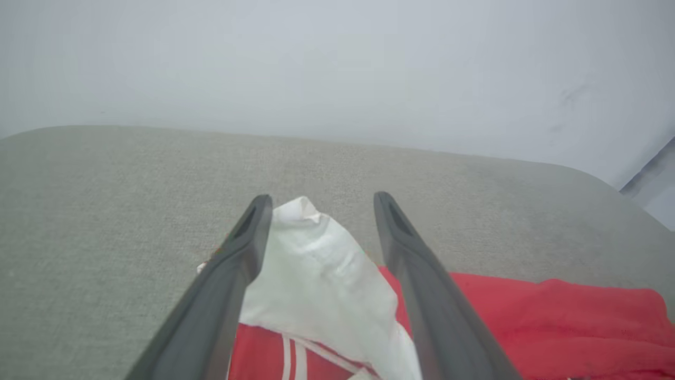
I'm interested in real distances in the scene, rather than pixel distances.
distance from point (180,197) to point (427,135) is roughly 57.4 centimeters
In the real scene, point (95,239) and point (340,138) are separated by 49.6 centimeters, point to point.
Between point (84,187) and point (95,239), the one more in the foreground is point (95,239).
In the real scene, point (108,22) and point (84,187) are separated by 35.8 centimeters, point to point.
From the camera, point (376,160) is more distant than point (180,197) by 13.1 centimeters.
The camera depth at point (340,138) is 63.3 centimeters.
